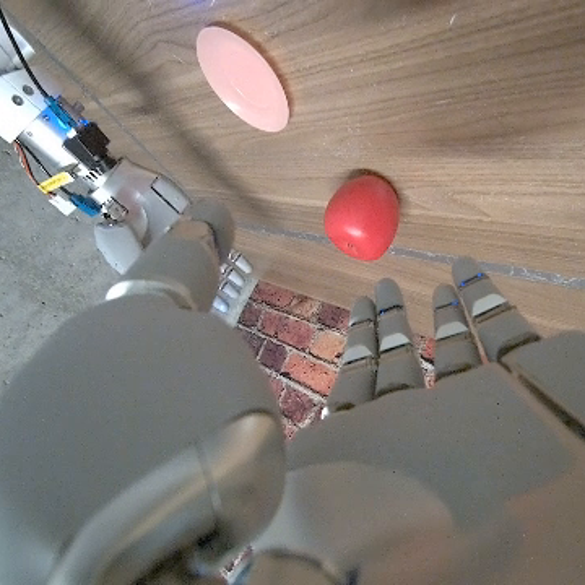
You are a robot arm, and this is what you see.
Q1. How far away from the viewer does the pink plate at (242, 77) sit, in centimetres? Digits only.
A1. 33.6

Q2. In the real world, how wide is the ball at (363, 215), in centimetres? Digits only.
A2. 7.1

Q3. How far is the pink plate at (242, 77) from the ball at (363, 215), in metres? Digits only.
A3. 0.162

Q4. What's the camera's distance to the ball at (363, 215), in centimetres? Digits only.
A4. 34.2

